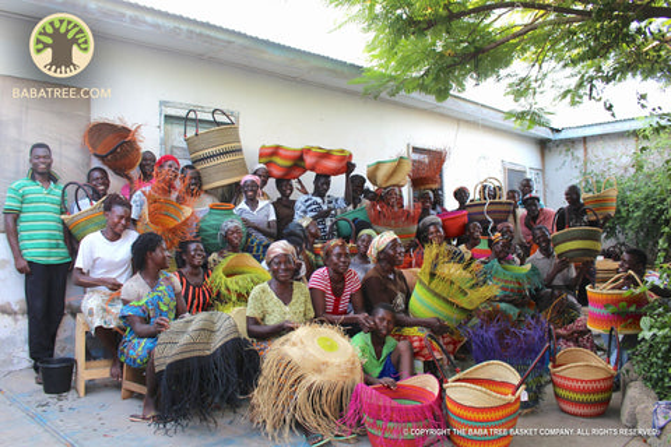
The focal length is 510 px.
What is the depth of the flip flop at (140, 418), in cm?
339.2
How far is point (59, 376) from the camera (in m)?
3.963
